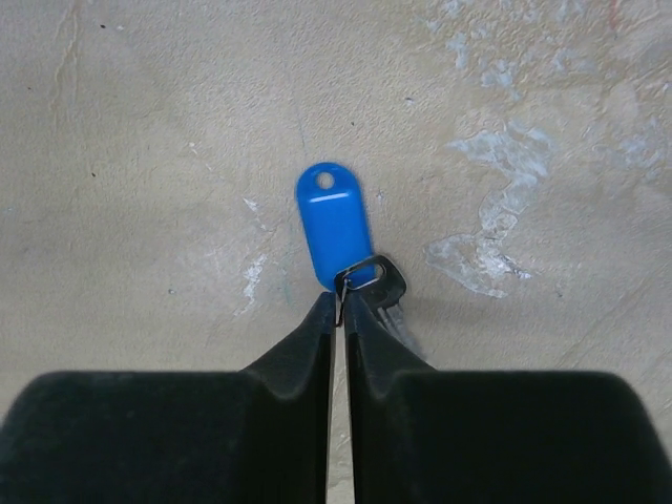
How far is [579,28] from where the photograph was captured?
0.11m

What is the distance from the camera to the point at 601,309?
0.475 ft

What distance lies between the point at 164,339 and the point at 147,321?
10mm

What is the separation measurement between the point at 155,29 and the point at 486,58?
0.338 feet

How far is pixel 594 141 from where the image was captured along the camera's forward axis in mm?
125

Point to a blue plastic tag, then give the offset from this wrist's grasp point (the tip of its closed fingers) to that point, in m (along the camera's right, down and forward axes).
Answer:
(331,221), offset (-0.003, -0.028, -0.009)

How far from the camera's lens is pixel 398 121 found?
0.427ft

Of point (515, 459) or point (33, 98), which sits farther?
point (33, 98)

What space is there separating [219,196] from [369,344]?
0.278 feet

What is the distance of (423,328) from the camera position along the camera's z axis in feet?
0.52

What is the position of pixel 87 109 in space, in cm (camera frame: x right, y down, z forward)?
(-8.9, -5.2, 14.2)

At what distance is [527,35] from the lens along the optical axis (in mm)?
116

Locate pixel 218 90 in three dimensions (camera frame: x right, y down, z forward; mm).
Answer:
(-41, -54, 134)

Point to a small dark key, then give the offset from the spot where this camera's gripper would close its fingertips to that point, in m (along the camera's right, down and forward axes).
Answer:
(383,286), offset (0.016, -0.006, -0.001)

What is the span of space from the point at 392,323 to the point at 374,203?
0.05m

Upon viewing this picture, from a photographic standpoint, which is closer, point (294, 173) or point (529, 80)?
point (529, 80)

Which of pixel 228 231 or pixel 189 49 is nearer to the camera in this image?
pixel 189 49

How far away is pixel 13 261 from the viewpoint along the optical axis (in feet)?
0.56

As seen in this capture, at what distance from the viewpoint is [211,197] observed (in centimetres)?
14.9
